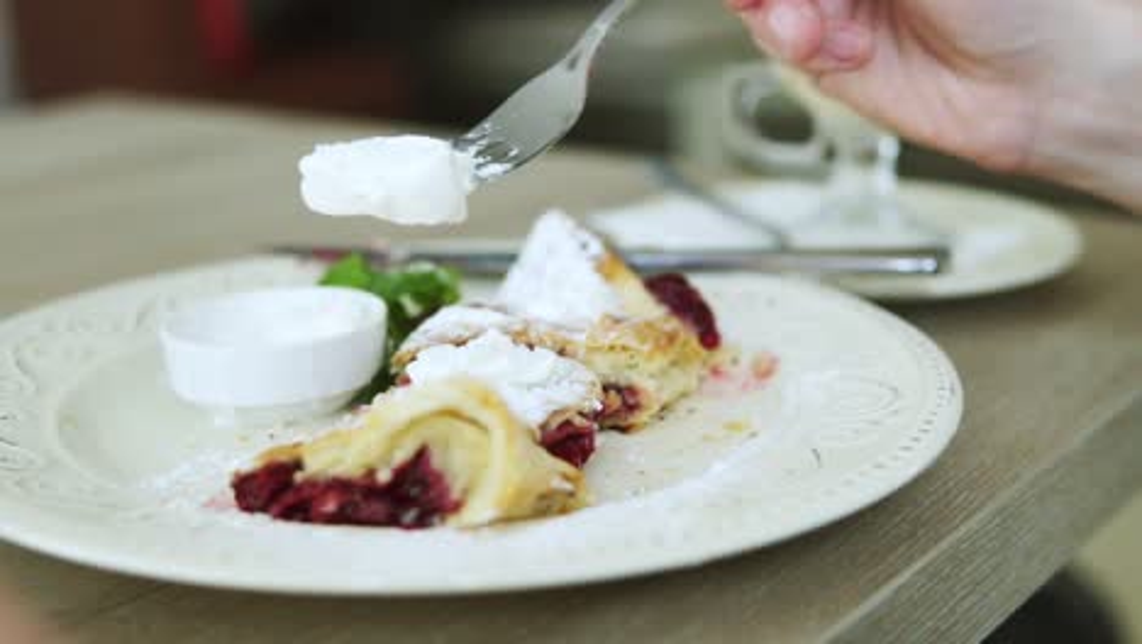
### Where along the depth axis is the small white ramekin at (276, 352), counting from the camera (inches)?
24.1 in.

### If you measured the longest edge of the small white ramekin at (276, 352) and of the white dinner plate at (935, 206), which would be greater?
The white dinner plate.

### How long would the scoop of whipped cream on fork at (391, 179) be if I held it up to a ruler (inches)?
1.8 in.

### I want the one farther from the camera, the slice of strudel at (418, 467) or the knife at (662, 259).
The knife.

